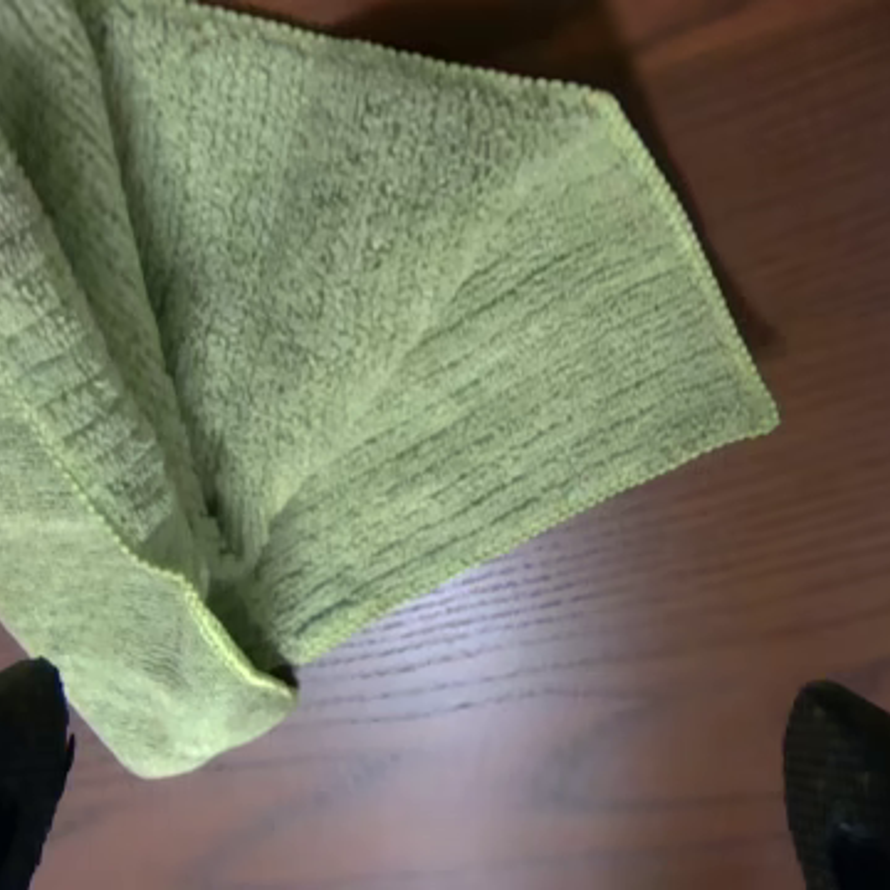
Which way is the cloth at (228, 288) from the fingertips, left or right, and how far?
0.046 metres left
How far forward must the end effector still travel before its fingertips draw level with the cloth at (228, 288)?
0.112 metres
